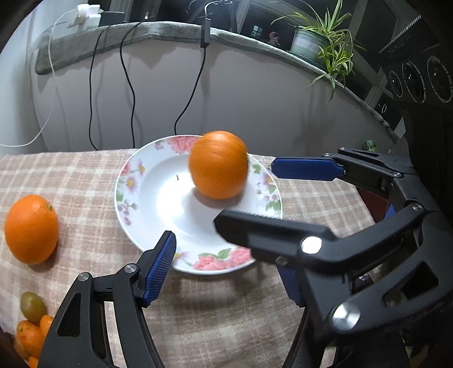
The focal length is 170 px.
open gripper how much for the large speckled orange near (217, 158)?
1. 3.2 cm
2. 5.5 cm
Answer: 2
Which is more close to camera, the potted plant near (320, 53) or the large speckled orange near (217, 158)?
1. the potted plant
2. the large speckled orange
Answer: 2
